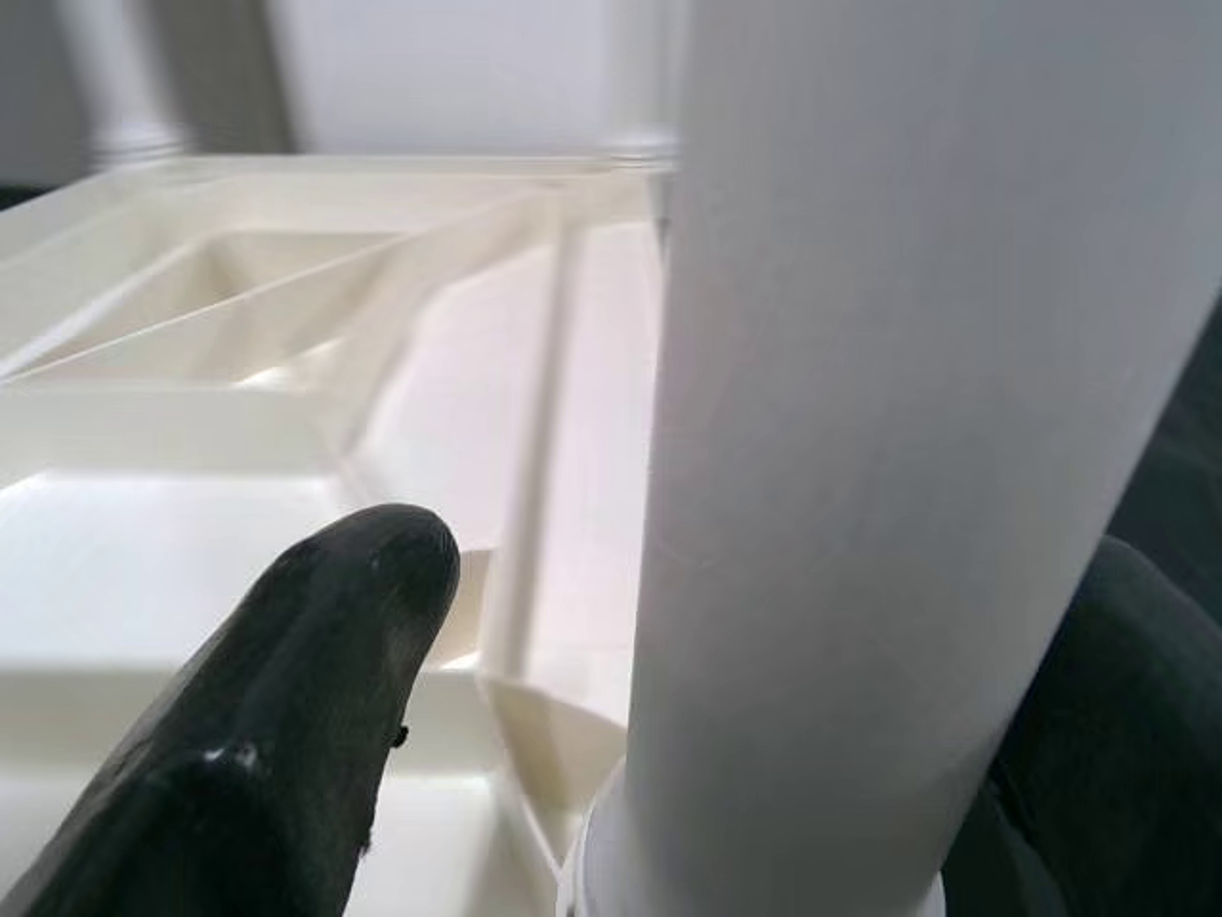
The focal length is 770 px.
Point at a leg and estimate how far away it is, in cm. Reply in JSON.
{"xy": [898, 438], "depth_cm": 5.1}
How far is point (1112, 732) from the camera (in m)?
0.063
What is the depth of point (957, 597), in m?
0.056
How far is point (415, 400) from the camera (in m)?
0.273
